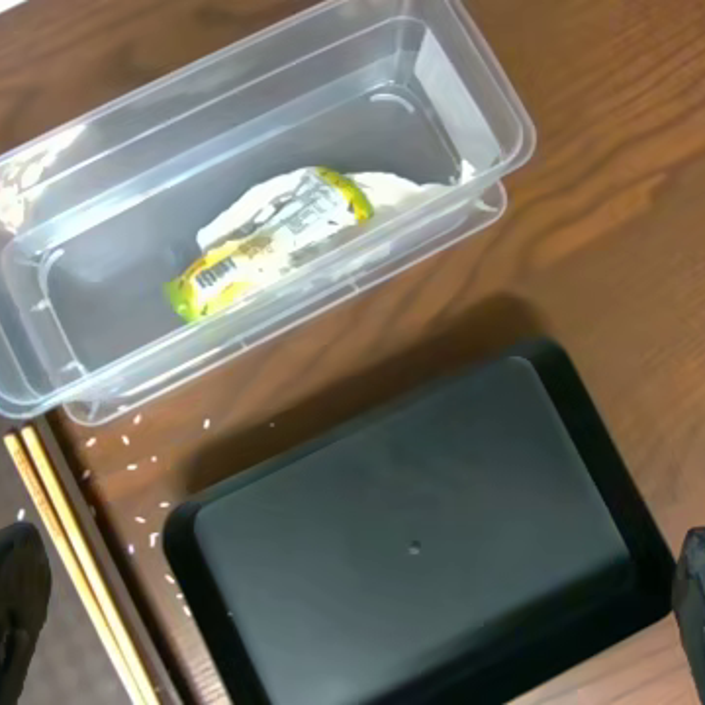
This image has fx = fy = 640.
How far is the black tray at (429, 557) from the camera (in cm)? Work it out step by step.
True size ~ 27.6 cm
Edge pixels: (217, 661), (623, 467)
Apparent size = sqrt((623 - 217)**2 + (661 - 467)**2) = 450 px
Distance = focal length * true size / apparent size = 640 * 27.6 / 450 = 39.3 cm
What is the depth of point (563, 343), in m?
0.43
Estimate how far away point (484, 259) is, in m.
0.43
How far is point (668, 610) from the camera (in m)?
0.38
